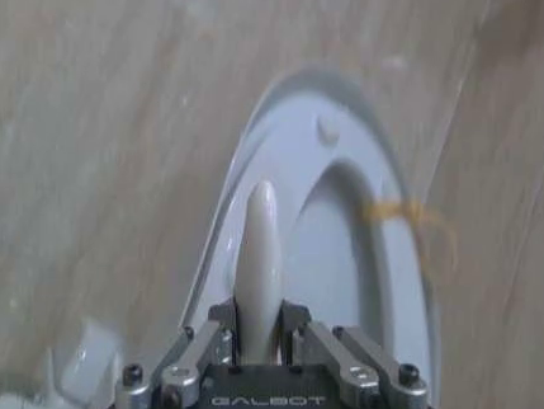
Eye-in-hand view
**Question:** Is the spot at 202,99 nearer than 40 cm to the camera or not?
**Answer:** No.

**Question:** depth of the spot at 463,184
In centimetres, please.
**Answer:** Its depth is about 103.5 cm.

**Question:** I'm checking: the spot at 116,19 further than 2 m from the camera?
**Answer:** No.

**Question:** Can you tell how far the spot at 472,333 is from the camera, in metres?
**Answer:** Looks like 0.886 m.

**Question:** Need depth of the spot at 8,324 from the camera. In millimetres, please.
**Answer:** It's 582 mm away.

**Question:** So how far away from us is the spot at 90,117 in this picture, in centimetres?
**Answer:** Approximately 64.1 cm.

